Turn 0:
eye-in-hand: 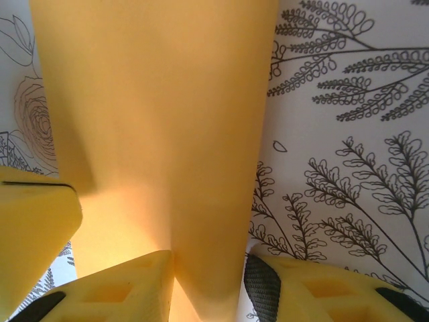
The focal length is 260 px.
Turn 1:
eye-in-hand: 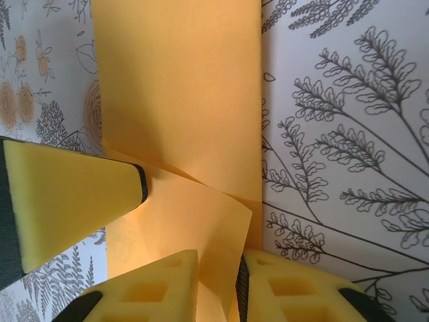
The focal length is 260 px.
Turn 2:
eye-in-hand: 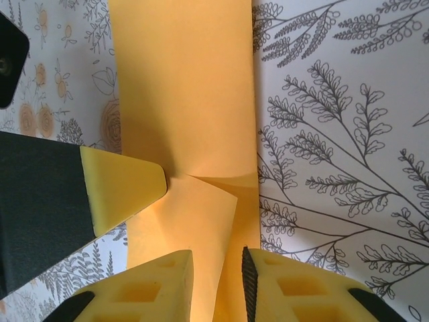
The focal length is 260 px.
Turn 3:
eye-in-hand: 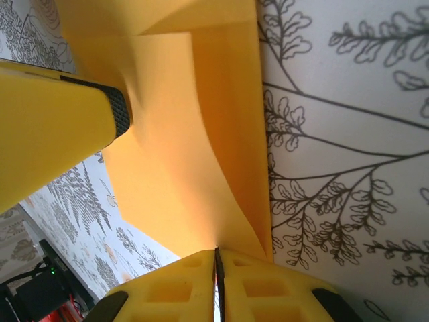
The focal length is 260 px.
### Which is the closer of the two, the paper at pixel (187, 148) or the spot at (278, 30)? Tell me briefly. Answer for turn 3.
The spot at (278, 30).

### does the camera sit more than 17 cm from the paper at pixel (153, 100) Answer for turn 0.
no

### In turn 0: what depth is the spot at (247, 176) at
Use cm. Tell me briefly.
Around 7.7 cm.

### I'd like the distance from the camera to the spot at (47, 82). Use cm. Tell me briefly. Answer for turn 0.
It's roughly 9.8 cm from the lens.

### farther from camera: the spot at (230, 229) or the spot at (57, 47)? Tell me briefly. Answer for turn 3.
The spot at (57, 47) is deeper.

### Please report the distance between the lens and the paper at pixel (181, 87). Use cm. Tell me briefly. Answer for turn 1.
It's about 9.9 cm away.

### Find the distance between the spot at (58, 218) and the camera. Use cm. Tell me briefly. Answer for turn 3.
About 29.4 cm from the camera.

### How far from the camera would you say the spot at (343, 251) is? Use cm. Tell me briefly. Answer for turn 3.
Estimated at 5.9 cm.

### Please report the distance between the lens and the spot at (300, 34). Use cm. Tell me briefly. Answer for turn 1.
Around 7.5 cm.

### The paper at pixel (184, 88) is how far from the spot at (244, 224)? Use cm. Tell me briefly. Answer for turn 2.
I get 6.9 cm.

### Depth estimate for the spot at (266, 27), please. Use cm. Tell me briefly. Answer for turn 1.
Roughly 8.1 cm.

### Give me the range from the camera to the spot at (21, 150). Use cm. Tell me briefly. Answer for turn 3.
The depth is 5.7 cm.

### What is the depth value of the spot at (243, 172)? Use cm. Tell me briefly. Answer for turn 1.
Maybe 8.9 cm.

